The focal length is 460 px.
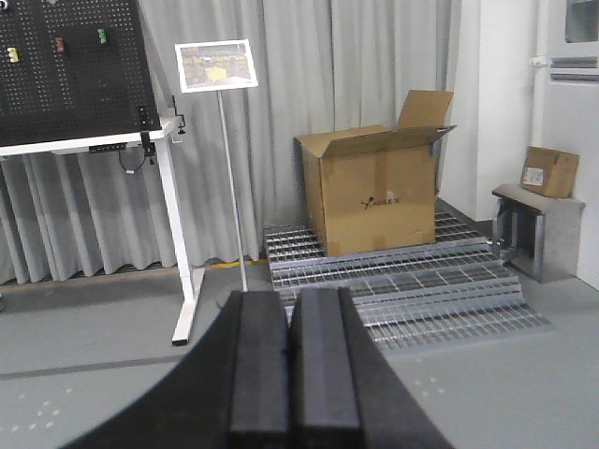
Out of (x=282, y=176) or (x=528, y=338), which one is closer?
(x=528, y=338)

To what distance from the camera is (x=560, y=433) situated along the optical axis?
1.265 m

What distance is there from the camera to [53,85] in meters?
1.591

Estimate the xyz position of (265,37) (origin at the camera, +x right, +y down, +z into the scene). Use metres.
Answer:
(-0.119, -0.842, 2.345)

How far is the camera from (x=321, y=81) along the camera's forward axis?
2438 millimetres

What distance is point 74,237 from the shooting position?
2422 mm

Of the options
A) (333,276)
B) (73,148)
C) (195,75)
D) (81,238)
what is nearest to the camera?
(73,148)

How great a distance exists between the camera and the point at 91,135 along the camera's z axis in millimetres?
1637

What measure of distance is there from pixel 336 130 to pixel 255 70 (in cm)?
54.1

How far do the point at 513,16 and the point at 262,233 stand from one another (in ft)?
5.480

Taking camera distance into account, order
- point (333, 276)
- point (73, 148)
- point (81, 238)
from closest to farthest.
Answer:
point (73, 148) < point (333, 276) < point (81, 238)

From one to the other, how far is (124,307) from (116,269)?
37.4cm

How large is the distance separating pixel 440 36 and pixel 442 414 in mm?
1792

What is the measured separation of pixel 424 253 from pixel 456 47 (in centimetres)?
108.7

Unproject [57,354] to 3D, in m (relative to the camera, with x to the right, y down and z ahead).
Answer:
(-0.916, 0.599, 1.845)

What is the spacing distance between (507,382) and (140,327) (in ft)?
4.654

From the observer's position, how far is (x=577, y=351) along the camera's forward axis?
5.238 ft

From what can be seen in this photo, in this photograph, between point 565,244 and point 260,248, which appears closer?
point 565,244

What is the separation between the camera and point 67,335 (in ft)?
6.506

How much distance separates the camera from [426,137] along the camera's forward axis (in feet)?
6.007

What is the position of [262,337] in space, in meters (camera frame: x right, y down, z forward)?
(-0.005, 0.027, 0.095)

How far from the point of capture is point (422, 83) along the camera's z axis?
2.394 meters

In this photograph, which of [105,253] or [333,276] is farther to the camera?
[105,253]
